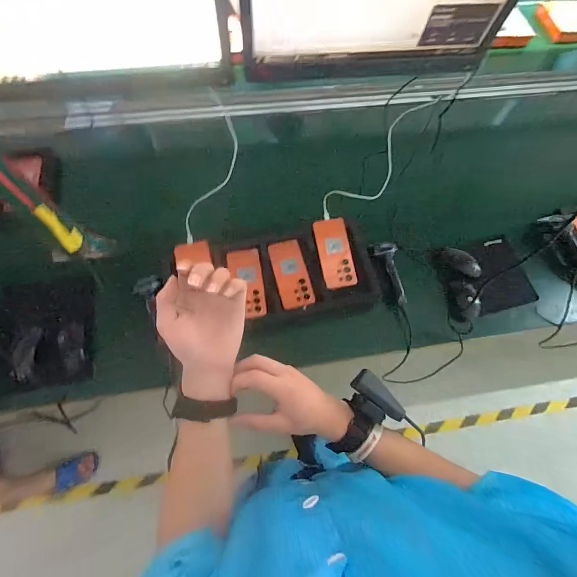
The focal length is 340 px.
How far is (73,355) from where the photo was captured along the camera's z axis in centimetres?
74.3

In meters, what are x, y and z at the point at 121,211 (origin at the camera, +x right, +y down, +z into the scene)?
(-0.414, -0.191, 0.842)

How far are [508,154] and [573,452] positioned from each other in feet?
4.383

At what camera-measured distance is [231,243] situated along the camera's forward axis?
0.803 m

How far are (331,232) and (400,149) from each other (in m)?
0.235

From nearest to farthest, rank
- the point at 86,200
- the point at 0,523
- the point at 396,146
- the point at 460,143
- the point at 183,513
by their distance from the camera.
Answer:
the point at 183,513 → the point at 396,146 → the point at 86,200 → the point at 0,523 → the point at 460,143

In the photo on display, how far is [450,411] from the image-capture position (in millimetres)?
1004

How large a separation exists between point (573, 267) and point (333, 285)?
0.617 metres

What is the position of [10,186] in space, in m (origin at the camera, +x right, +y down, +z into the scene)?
(-0.488, -0.179, 0.599)

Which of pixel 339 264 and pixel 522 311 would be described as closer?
pixel 339 264

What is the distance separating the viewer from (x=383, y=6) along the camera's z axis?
0.454 metres

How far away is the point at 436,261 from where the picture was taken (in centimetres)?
87.9

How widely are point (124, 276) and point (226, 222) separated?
0.309 metres

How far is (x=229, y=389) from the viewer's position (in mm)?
393

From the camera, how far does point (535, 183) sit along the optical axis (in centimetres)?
128.6

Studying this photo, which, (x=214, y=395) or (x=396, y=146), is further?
(x=396, y=146)

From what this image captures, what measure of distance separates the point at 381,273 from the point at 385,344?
0.617ft

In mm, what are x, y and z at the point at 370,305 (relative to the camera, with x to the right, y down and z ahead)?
(209, 44, 867)

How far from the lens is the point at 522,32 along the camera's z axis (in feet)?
3.823

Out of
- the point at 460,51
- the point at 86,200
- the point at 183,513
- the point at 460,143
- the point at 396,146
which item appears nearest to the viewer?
the point at 183,513

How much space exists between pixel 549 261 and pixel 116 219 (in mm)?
1091

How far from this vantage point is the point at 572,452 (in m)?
0.594

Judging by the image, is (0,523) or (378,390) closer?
(378,390)
